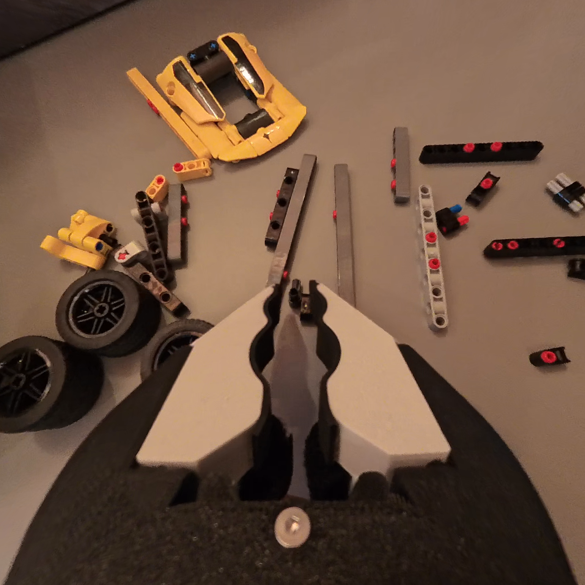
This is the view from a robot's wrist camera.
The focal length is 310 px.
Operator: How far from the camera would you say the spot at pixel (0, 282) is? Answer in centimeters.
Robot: Roughly 19 centimeters from the viewpoint.
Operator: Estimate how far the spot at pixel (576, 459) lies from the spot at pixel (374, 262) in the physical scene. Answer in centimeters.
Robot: The distance is about 13 centimeters.
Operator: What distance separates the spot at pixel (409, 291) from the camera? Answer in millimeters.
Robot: Roughly 169 millimeters from the viewpoint.
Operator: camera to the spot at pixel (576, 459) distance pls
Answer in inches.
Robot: It's 5 inches away.
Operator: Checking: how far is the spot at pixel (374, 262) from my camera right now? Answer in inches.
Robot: That's 7 inches.
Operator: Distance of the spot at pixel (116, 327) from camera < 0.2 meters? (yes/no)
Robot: yes
